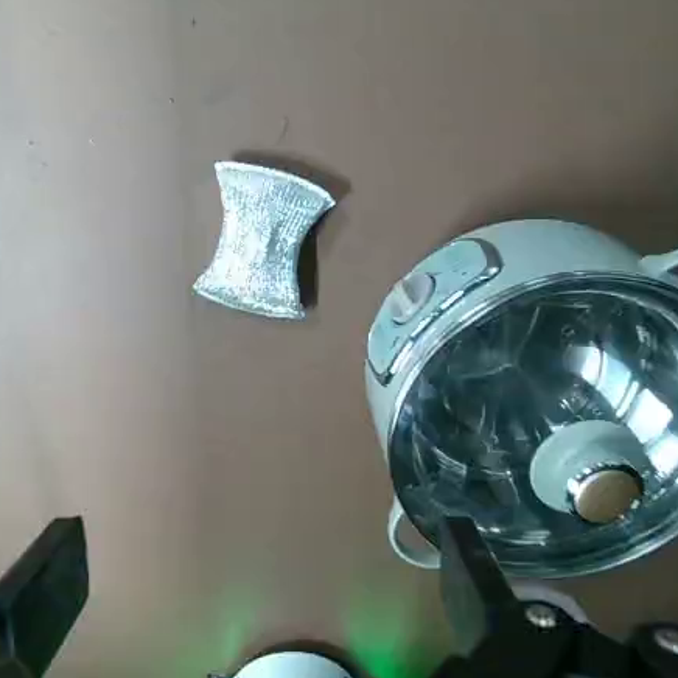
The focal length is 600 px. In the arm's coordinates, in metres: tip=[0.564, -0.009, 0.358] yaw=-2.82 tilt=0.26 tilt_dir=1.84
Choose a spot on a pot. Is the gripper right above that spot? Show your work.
Pot: pixel (560, 391)
Spot straight below the gripper: (297, 224)
Gap right in the picture ≈ 0.213 m
Gap up in the picture ≈ -0.134 m
Picture right, in the arm's axes = (cos(yaw), sin(yaw)) = (cos(-2.82), sin(-2.82)) = (-0.949, -0.316)
Picture up, in the arm's axes = (-sin(yaw), cos(yaw)) = (0.316, -0.949)
Move = gap right × picture right + gap up × picture up = 0.213 × (-0.949, -0.316) + (-0.134) × (0.316, -0.949) = (-0.244, 0.060) m
Goal = tip + move = (0.564, -0.009) + (-0.244, 0.060) = (0.320, 0.051) m
Length of the move = √((-0.244)² + 0.060²) = 0.251 m
Lined up (within 0.02 m)? 0.251 ≥ 0.02, so no
